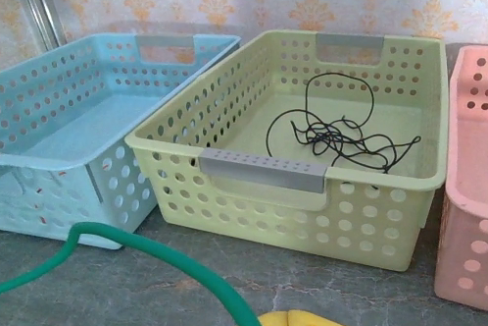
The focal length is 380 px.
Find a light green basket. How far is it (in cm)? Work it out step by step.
Location: (212, 173)
Edge pixels: (131, 133), (444, 157)
Apparent size = √((444 - 131)² + (157 - 133)²) = 314 px
Actual size ≈ 20.4 cm
Distance from the camera = focal length × actual size / apparent size = 380 × 20.4 / 314 = 24.7 cm
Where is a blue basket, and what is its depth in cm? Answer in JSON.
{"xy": [53, 165], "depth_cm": 22.6}
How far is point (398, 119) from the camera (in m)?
0.436
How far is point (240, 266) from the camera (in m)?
0.271
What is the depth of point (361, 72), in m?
0.460
